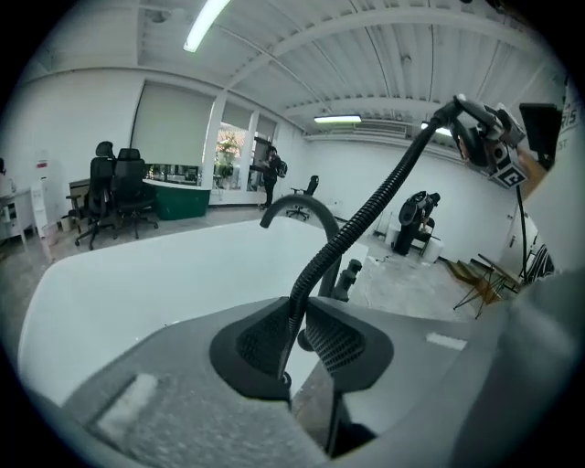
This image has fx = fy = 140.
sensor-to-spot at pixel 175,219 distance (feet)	6
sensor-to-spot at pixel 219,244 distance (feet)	2
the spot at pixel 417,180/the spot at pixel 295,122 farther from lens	spot at pixel 295,122
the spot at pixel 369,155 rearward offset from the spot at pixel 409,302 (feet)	7
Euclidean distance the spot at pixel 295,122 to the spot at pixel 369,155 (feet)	8
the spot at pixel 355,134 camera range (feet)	10
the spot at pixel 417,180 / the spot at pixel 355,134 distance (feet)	7
